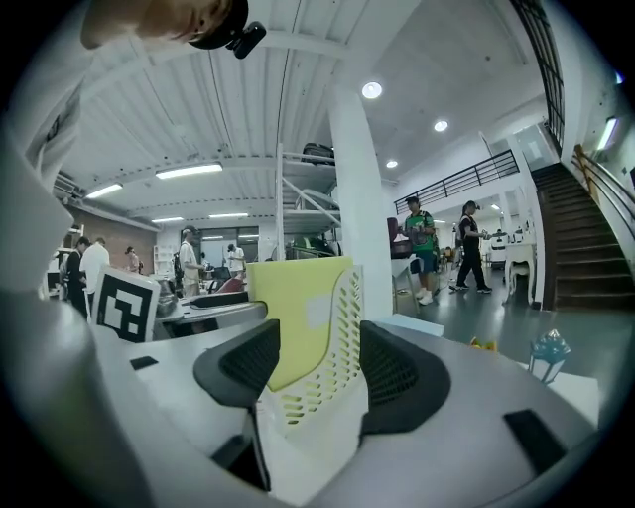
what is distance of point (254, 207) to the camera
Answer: About 4.58 metres
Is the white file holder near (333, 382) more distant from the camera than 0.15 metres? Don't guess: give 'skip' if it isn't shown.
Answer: Yes
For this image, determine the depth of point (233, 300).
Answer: About 0.21 metres
